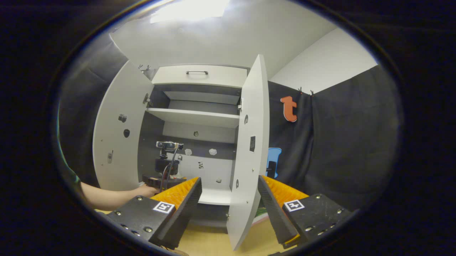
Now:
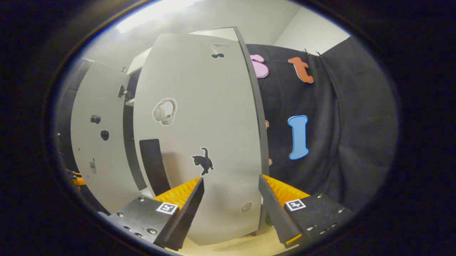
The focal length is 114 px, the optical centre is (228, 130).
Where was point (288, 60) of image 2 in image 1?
[281, 99]
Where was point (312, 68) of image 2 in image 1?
[299, 107]
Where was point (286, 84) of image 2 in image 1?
[272, 120]
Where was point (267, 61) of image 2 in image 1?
hidden
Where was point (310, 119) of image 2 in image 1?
[284, 151]
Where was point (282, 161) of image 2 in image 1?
hidden
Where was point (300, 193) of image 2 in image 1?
on the gripper
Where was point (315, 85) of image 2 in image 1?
[296, 123]
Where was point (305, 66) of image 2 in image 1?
[294, 105]
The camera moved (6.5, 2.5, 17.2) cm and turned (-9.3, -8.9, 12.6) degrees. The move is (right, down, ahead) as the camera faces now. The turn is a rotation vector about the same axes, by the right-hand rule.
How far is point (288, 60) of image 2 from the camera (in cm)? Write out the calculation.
Same point in image 1: (281, 99)
Lens distortion: too large to triangulate
Estimated depth ≈ 61.4 cm
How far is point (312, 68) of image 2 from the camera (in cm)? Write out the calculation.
Same point in image 1: (299, 107)
Lens distortion: too large to triangulate
Estimated depth ≈ 59.8 cm
